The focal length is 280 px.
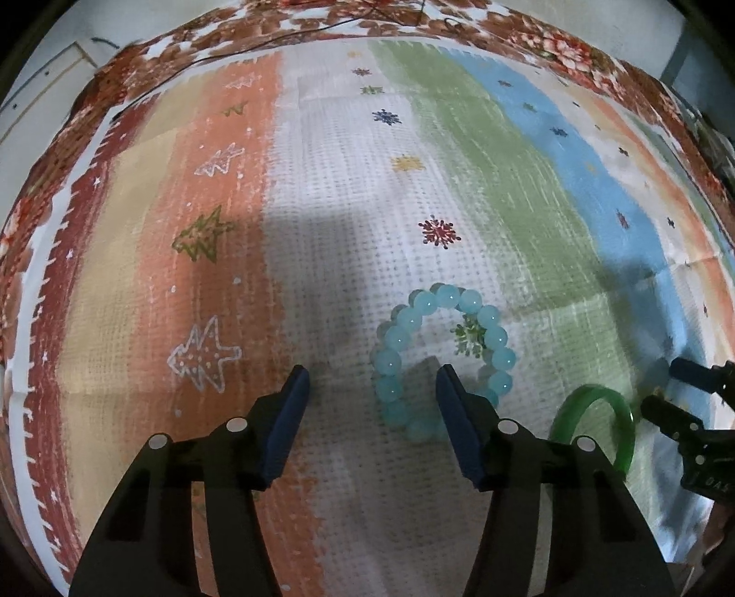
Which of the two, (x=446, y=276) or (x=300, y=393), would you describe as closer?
(x=300, y=393)

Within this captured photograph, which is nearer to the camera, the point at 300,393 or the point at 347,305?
the point at 300,393

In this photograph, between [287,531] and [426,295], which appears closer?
[287,531]

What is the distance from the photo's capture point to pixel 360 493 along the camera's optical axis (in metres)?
0.098

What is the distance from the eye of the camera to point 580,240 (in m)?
0.158

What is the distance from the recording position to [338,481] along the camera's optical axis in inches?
3.92

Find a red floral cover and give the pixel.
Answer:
[321,27]

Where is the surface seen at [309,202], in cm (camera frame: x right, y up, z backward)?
(-3.5, 5.8, -15.1)

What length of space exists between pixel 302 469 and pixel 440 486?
0.194ft

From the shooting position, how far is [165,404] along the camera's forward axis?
4.09 inches

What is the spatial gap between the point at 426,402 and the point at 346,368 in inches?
1.48

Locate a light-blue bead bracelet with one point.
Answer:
[440, 358]

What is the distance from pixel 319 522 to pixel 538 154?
11.69 inches

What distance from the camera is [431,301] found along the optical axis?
0.133 m

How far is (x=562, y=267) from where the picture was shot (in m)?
0.148

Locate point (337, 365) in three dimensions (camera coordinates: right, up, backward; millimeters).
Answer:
(-15, -27, -119)

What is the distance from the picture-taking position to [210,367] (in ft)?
0.374

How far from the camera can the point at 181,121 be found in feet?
0.622

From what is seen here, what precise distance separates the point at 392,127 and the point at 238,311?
6.68 inches
